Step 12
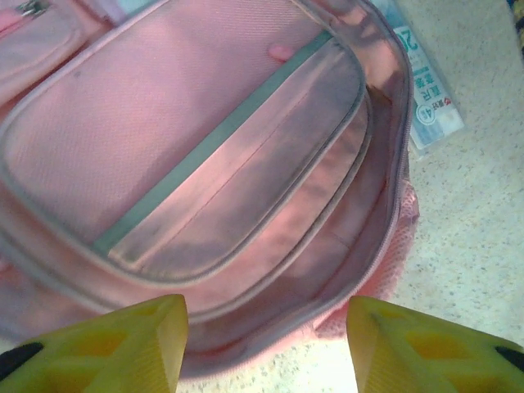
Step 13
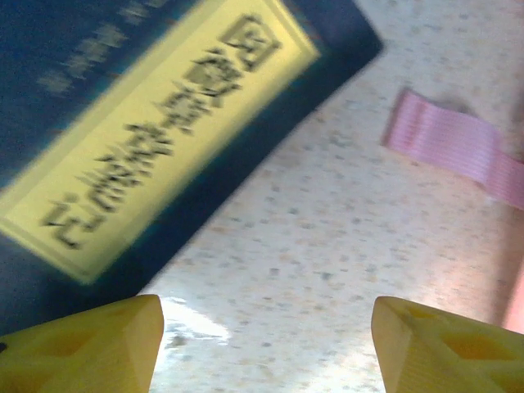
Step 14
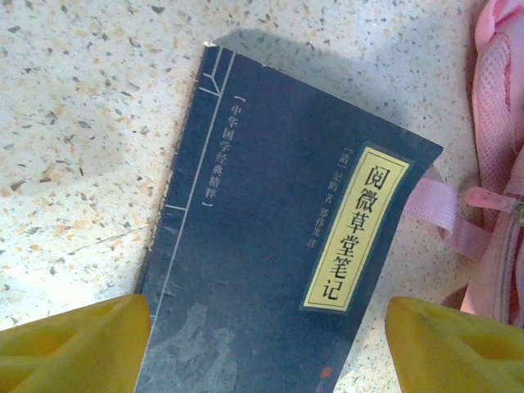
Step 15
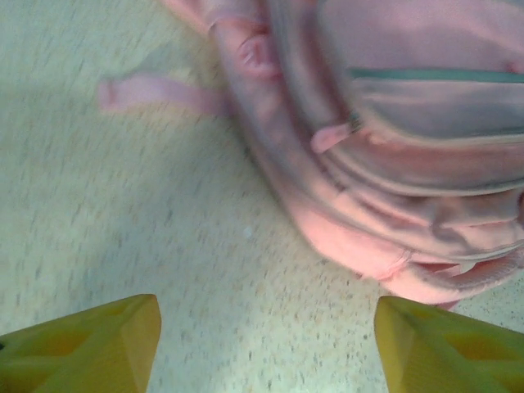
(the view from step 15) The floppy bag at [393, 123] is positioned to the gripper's right.
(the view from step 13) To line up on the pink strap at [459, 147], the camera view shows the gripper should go up.
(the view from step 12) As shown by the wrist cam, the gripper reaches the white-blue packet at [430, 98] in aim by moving up.
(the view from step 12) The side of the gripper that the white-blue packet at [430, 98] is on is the right.
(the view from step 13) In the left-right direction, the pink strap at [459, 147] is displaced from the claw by 8.9 cm to the right.
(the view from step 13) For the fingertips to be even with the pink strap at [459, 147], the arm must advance 7.4 cm.
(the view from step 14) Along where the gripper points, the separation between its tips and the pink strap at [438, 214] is 11.7 cm.
